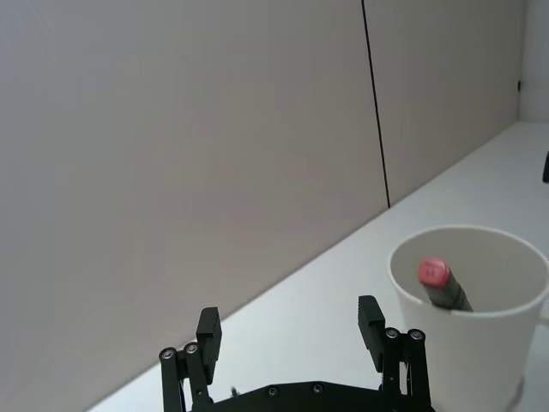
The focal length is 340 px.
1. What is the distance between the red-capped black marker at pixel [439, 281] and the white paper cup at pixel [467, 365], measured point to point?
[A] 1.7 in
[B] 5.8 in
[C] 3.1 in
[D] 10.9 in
C
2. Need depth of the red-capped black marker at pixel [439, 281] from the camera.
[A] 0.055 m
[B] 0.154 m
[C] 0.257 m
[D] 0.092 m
B
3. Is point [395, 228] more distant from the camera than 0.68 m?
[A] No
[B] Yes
A
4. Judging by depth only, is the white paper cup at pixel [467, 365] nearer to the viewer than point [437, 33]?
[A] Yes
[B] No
A
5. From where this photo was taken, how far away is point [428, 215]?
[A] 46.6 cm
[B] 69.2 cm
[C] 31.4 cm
A
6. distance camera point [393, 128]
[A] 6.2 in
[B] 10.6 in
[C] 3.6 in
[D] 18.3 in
D
